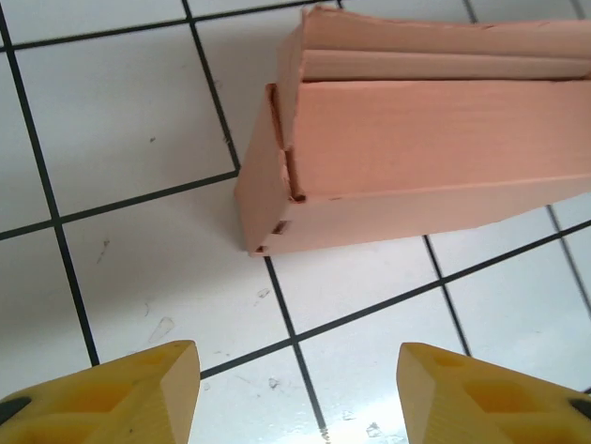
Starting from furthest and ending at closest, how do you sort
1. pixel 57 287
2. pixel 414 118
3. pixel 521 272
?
pixel 521 272
pixel 57 287
pixel 414 118

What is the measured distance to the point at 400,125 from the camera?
4.82 inches

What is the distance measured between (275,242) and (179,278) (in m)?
0.06

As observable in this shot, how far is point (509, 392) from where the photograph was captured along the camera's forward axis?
70mm

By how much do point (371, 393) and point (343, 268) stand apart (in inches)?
2.85

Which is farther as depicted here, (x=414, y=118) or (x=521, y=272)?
(x=521, y=272)

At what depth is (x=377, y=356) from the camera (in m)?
0.21

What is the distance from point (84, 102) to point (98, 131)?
0.061 ft

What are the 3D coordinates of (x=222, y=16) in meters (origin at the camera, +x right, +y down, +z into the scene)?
(-0.045, -0.128, 0.231)

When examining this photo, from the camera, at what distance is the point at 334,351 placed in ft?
0.69

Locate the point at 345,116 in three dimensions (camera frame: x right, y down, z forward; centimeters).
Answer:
(1.6, -3.3, 11.8)

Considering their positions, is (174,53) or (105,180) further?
(174,53)

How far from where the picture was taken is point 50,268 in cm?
18.7

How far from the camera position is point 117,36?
21.4 centimetres

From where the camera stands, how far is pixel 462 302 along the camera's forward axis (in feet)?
0.76

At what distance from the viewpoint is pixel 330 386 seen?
0.21 meters

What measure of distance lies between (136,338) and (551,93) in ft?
0.71

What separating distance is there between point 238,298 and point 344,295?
0.201 feet

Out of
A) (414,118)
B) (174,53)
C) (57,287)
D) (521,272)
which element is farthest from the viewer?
(521,272)

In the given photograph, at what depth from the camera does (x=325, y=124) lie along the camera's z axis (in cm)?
11.6

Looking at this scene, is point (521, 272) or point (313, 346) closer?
point (313, 346)

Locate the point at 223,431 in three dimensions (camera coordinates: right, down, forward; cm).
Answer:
(-3.7, 10.9, 19.1)

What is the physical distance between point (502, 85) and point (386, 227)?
2.96 inches
